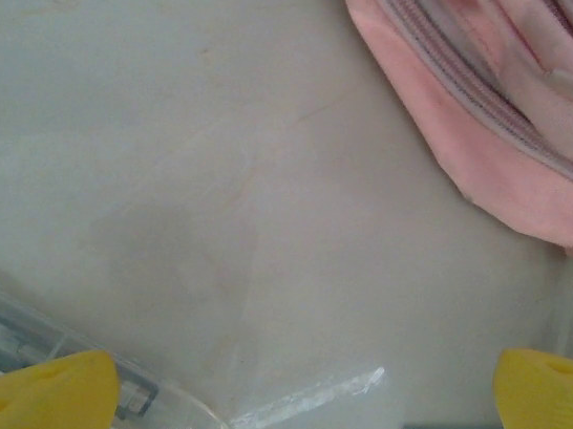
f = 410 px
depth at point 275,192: 0.16 meters
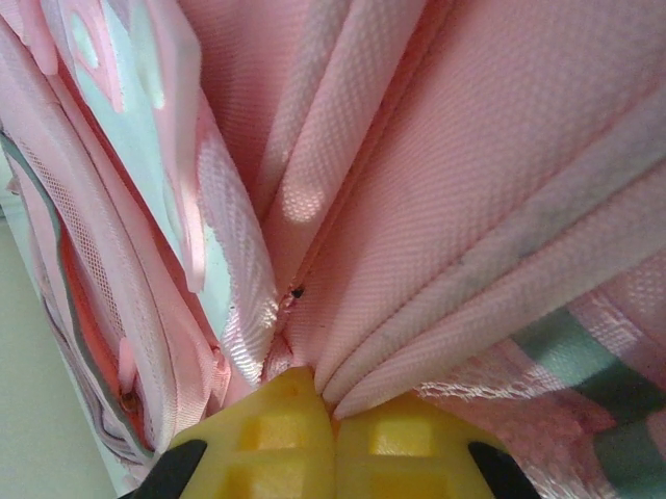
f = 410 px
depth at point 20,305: 0.70 meters
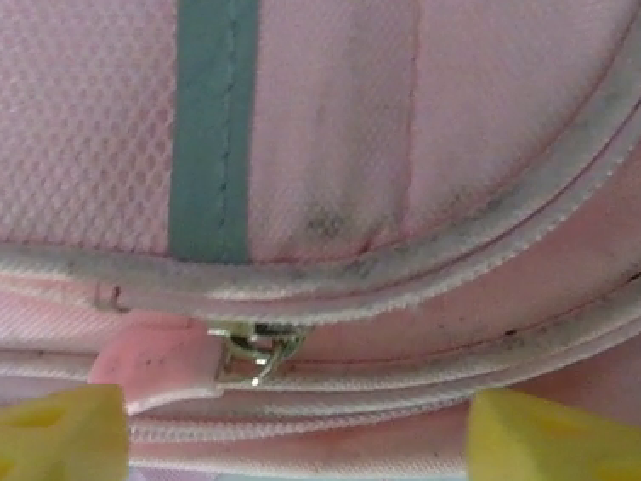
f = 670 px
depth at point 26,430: 0.08 meters
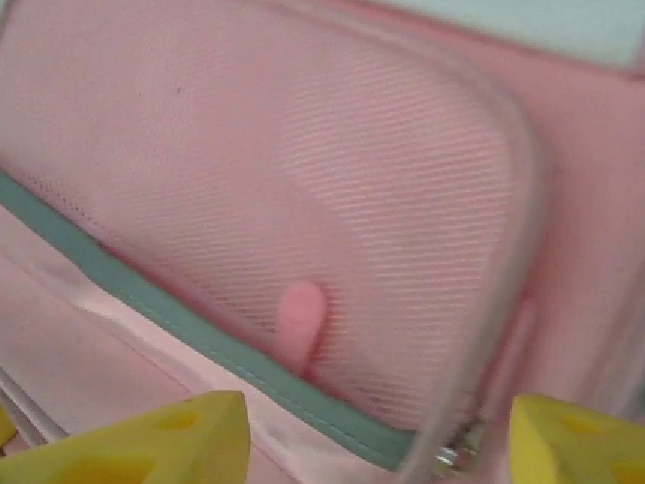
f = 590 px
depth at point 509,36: 0.15 meters
